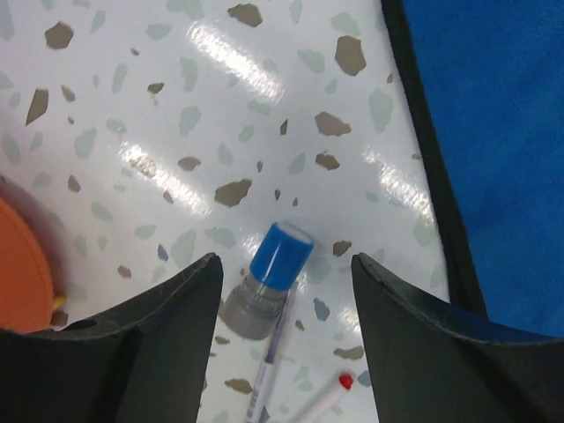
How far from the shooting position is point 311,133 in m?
0.20

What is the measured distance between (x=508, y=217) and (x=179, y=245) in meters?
0.19

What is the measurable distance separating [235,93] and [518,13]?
0.15 m

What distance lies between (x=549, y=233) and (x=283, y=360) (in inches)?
6.88

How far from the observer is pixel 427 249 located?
0.20 m

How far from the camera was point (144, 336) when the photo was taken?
68 mm

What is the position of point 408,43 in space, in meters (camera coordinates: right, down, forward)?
(0.061, -0.088, 0.175)

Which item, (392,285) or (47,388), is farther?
(392,285)

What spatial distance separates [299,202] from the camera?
0.21 metres

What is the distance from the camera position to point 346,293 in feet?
0.70

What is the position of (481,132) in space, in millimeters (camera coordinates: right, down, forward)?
(101, -44, 180)

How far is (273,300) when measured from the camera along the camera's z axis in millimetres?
195

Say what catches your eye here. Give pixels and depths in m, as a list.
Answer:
- red-tipped pen [323, 397]: 0.228 m
- thin pen [269, 371]: 0.231 m
- blue pouch [501, 123]: 0.178 m
- blue-capped marker [269, 281]: 0.191 m

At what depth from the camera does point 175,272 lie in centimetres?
22.7

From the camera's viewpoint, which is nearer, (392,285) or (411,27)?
(392,285)

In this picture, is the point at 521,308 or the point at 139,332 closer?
the point at 139,332

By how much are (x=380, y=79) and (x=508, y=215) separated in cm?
10.2

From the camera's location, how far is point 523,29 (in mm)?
168
